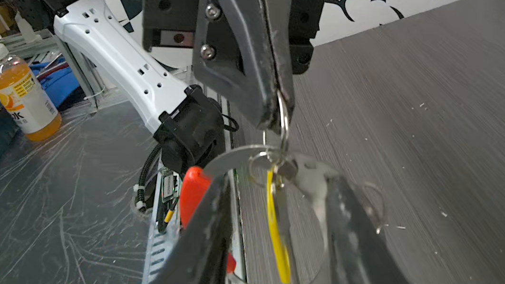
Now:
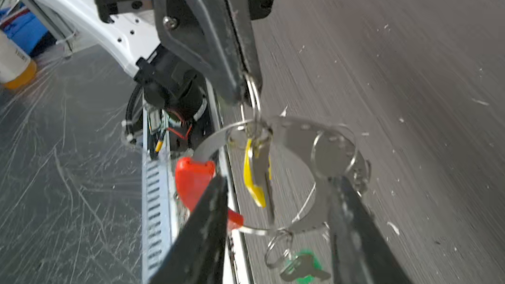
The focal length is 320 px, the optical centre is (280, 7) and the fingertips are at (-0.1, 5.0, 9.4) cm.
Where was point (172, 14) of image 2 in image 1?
[211, 43]
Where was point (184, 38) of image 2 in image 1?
[218, 69]
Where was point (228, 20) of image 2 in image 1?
[266, 38]
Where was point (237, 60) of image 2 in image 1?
[271, 74]
